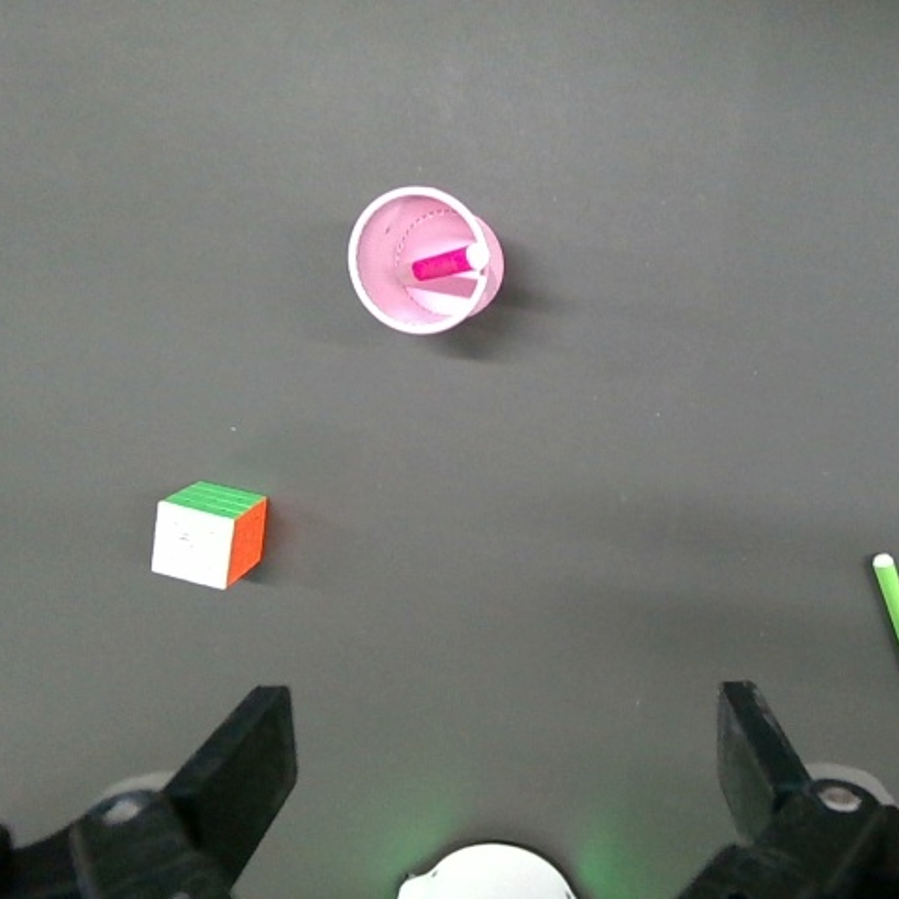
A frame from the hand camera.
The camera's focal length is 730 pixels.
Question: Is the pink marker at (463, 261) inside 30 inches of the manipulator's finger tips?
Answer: Yes

